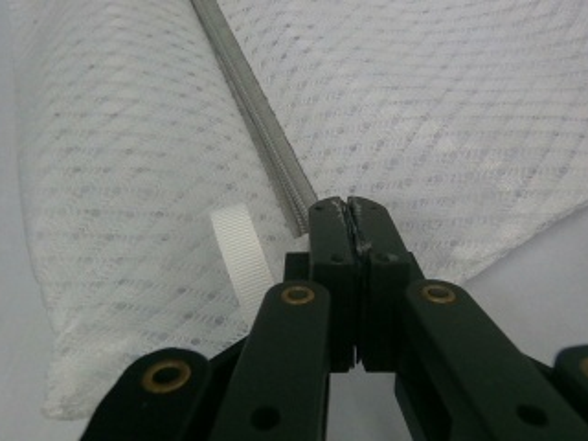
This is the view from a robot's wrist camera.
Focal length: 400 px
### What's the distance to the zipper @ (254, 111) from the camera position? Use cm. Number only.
13

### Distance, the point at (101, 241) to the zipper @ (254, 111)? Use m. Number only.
0.06

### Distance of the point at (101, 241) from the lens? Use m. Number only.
0.11

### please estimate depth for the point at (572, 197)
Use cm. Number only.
10

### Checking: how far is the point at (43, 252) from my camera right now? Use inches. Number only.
4

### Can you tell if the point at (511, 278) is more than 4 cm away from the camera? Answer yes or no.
Yes

